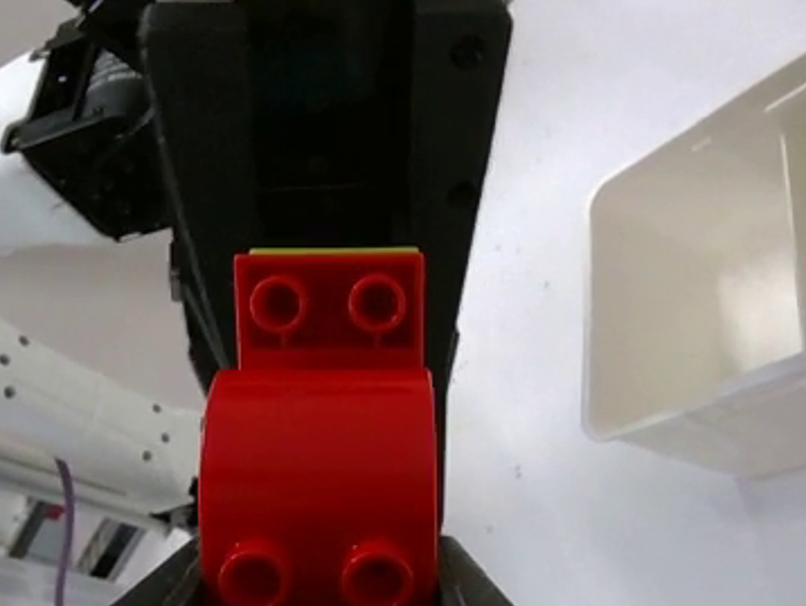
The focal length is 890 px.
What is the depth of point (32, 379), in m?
0.529
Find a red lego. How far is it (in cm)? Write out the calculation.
Position in the image: (320, 442)
Opposite edges: (201, 509), (437, 509)
Size in the image = 437 - 201 = 236 px
Real size ≈ 3.2 cm
Distance = focal length · real size / size in the image = 890 · 3.2 / 236 = 12.1 cm
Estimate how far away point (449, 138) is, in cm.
19.8
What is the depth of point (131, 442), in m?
0.577
